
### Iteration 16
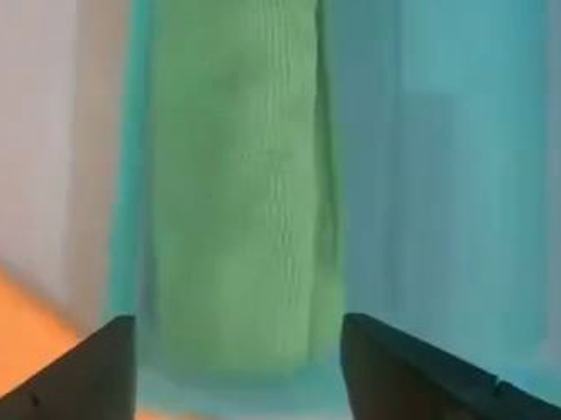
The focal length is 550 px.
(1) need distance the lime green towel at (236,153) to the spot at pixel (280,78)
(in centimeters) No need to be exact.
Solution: roughly 3 cm
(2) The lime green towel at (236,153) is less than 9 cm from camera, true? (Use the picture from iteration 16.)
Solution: no
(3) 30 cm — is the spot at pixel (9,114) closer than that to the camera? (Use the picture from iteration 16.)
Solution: yes

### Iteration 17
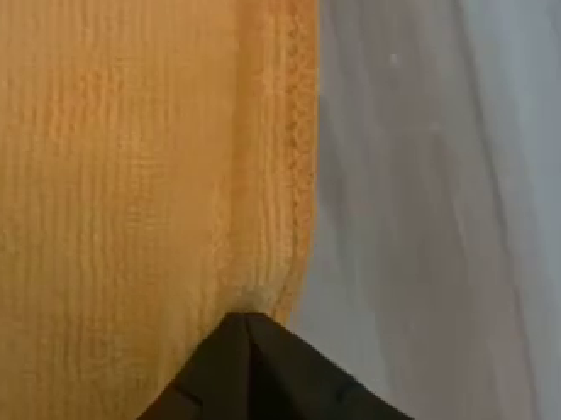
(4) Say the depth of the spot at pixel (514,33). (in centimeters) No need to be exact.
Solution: Roughly 13 cm.
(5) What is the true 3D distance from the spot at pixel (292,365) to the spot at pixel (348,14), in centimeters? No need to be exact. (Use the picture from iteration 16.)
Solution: It comes to 15 cm.
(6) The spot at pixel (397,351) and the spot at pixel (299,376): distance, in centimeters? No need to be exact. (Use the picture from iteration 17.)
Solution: Around 5 cm, point to point.
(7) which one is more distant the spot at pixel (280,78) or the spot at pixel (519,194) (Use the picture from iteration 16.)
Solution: Farther: the spot at pixel (519,194)
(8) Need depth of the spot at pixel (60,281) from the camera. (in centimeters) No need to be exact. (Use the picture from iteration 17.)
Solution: I'd say 10 cm.
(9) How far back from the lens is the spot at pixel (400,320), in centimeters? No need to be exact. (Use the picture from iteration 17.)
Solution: About 12 cm from the camera.
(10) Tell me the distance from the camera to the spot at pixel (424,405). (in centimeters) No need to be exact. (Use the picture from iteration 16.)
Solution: Maybe 8 cm.
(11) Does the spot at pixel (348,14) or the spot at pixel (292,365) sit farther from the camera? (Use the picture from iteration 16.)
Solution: My answer is the spot at pixel (348,14).
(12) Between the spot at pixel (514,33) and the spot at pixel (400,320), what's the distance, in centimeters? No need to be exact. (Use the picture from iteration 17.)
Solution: Roughly 7 cm.
